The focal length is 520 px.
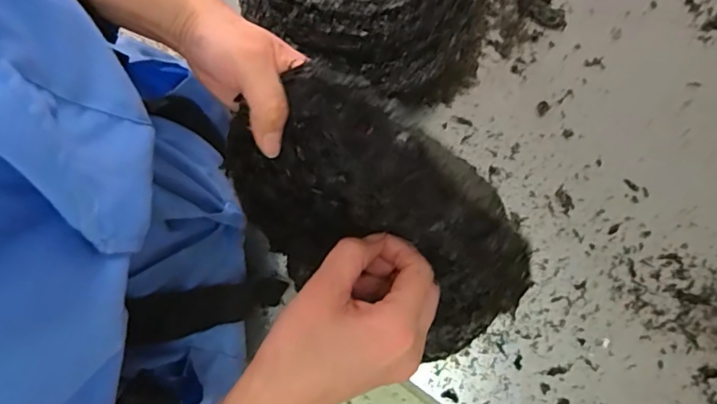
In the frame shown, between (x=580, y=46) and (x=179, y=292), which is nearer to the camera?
(x=179, y=292)

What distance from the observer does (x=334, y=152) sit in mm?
276

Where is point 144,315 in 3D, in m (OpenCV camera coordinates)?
(-0.134, 0.071, 0.330)

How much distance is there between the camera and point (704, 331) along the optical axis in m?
0.588

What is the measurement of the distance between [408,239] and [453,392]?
1.127 feet

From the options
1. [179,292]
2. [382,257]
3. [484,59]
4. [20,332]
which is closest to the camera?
[20,332]

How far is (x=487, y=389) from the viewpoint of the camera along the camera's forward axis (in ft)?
1.904

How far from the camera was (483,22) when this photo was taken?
65.8cm

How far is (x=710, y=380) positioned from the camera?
22.76 inches

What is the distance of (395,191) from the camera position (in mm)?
264

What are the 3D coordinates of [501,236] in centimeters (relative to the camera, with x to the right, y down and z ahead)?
(6.9, 1.6, 25.0)

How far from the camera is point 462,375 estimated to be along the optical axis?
584 millimetres

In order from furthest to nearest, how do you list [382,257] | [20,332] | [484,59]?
1. [484,59]
2. [382,257]
3. [20,332]

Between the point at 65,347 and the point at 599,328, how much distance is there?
1.811 feet

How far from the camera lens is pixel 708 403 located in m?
0.574

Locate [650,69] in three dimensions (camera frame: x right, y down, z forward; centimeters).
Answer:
(36.3, -16.4, 64.6)

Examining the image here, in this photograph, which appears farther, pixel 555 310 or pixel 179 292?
pixel 555 310

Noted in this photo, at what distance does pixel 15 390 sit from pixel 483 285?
0.714ft

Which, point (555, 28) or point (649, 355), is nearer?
point (649, 355)

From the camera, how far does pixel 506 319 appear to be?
23.31 inches

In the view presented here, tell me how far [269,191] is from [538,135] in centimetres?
40.5

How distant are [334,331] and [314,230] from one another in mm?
100

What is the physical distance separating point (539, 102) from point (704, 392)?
0.376m
